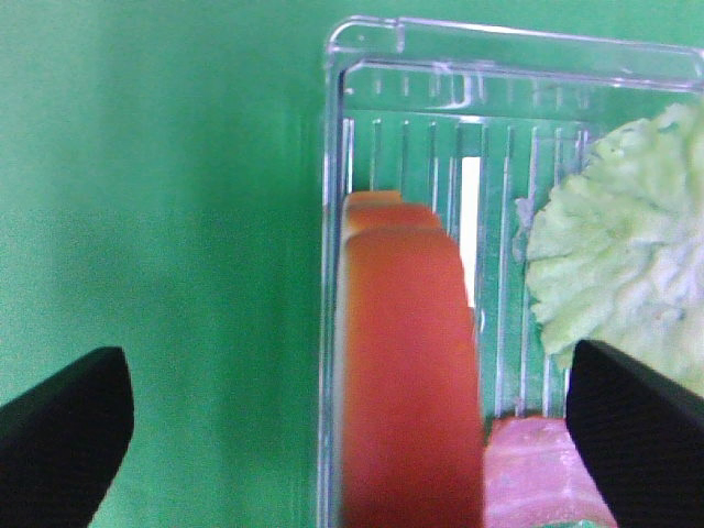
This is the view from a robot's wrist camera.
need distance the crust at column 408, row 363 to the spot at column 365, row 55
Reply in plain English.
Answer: The Euclidean distance from the crust at column 408, row 363 to the spot at column 365, row 55 measures 10.5 cm.
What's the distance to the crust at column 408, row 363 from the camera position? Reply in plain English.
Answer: The z-distance from the camera to the crust at column 408, row 363 is 7.8 cm.
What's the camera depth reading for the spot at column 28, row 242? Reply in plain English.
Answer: Relative to the camera, the spot at column 28, row 242 sits at a depth of 17.5 cm.
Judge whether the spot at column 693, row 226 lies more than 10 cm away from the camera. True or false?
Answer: True
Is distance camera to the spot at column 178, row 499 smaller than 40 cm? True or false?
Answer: True
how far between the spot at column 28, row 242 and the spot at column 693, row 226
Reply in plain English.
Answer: The distance separating the spot at column 28, row 242 and the spot at column 693, row 226 is roughly 21.9 cm.
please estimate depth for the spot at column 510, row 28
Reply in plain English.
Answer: Along the camera's viewing axis, the spot at column 510, row 28 is 21.4 cm out.
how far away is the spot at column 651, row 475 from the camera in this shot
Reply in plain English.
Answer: From where the picture was taken, the spot at column 651, row 475 is about 9.3 cm away.
